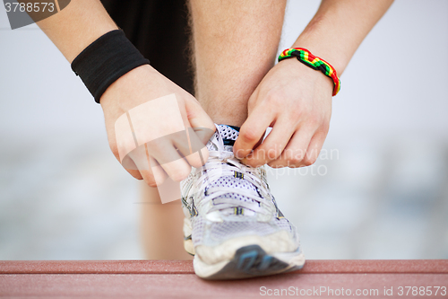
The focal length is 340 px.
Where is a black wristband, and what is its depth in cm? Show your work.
Location: (107, 62)
Edge pixels: (81, 79), (132, 44)
Span in pixels = sqrt((132 - 81)^2 + (79 - 44)^2) = 62 px
Real span: about 6.8 cm
Depth = focal length * real span / span in pixels = 340 * 6.8 / 62 = 37.3 cm
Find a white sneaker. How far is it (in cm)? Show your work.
Location: (235, 218)
Edge pixels: (208, 143), (260, 274)
Span in pixels = sqrt((260 - 208)^2 + (274 - 143)^2) = 141 px
Real span: about 14.2 cm
Depth = focal length * real span / span in pixels = 340 * 14.2 / 141 = 34.2 cm
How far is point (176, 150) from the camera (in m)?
0.359
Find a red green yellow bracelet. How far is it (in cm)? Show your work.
Location: (313, 64)
Edge pixels: (287, 48), (340, 81)
Span in pixels = sqrt((340 - 287)^2 + (81 - 48)^2) = 62 px
Real span: about 7.6 cm
Depth = focal length * real span / span in pixels = 340 * 7.6 / 62 = 41.7 cm
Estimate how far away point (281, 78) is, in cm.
39.9
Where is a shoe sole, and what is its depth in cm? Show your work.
Location: (250, 264)
Edge pixels: (194, 269), (304, 259)
Span in pixels = sqrt((304 - 194)^2 + (269 - 259)^2) = 110 px
Real span: about 9.6 cm
Depth = focal length * real span / span in pixels = 340 * 9.6 / 110 = 29.7 cm
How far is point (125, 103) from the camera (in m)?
0.366
